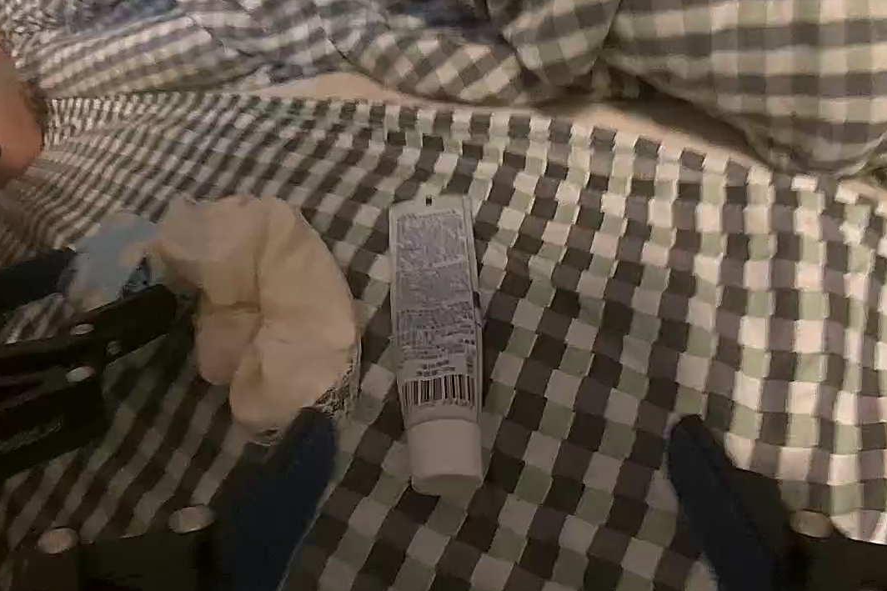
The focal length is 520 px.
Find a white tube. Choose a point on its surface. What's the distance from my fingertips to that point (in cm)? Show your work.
Where the fingertips would meet: pixel (508, 421), depth ≈ 12.9 cm
White tube: pixel (438, 345), depth ≈ 15.5 cm
Ahead = object depth - fingertip depth = 15.5 - 12.9 = 2.6 cm
Right of the fingertips ≈ -2.1 cm
Down from the fingertips ≈ -1.6 cm
Total distance = √(ahead² + right² + down²) = √(2.6² + (-2.1)² + (-1.6)²) = 3.7 cm
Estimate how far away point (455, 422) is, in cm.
13.6
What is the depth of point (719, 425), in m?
0.14
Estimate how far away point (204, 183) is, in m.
0.23
